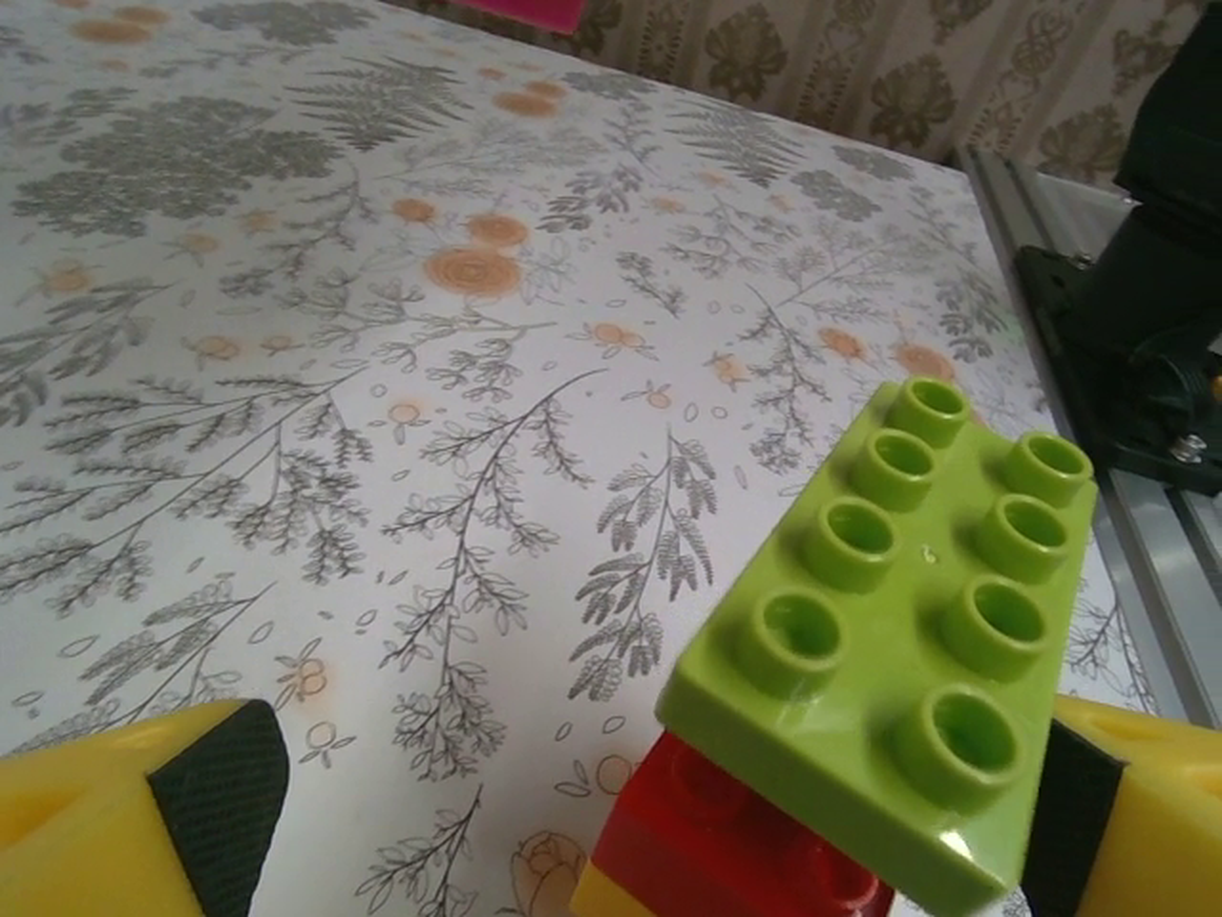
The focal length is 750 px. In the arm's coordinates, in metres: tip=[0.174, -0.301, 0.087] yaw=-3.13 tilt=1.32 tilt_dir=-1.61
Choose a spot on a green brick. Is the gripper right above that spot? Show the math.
Green brick: at (898, 650)
Where the gripper would land: (631, 731)
Offset right in the picture ≈ 0.020 m
Offset up in the picture ≈ -0.007 m (measured in the arm's xy plane; from this camera angle, the point appears above the landing spot)
Picture right, in the arm's axes = (cos(yaw), sin(yaw)) = (cos(-3.13), sin(-3.13)) = (-1.000, -0.012)
Picture up, in the arm's axes = (-sin(yaw), cos(yaw)) = (0.012, -1.000)
Move = offset right * picture right + offset up * picture up = 0.020 * (-1.000, -0.012) + (-0.007) * (0.012, -1.000) = (-0.020, 0.007) m
Target = tip + move = (0.174, -0.301) + (-0.020, 0.007) = (0.154, -0.294) m
Length of the move = sqrt((-0.020)^2 + 0.007^2) = 0.021 m
Lined up (within 0.02 m)? 0.021 >= 0.02, so no
